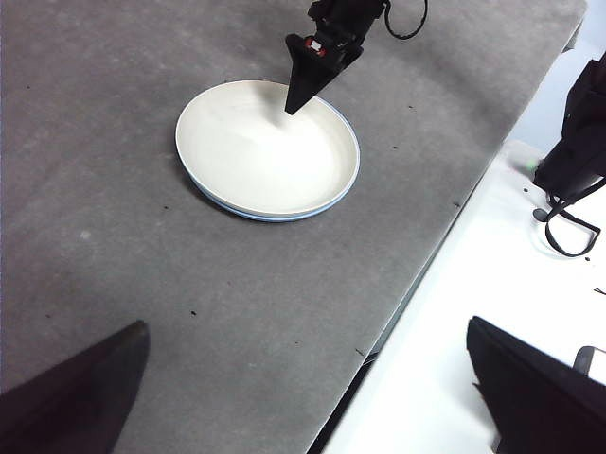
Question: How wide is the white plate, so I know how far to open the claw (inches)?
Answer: 8.1 inches.

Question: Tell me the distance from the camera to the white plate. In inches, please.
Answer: 19.5 inches.

